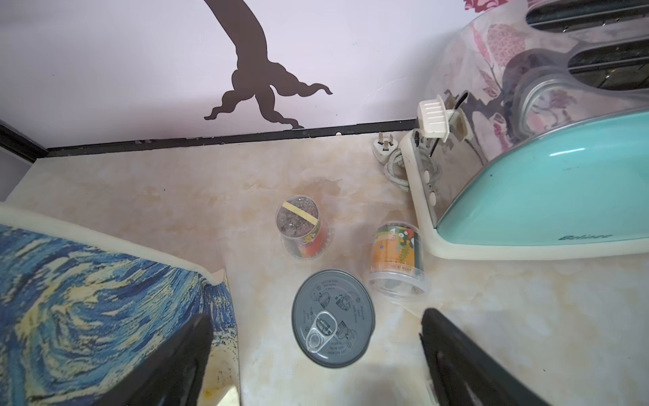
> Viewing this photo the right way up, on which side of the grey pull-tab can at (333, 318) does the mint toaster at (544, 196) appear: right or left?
right
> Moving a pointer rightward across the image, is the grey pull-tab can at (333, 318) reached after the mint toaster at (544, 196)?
no
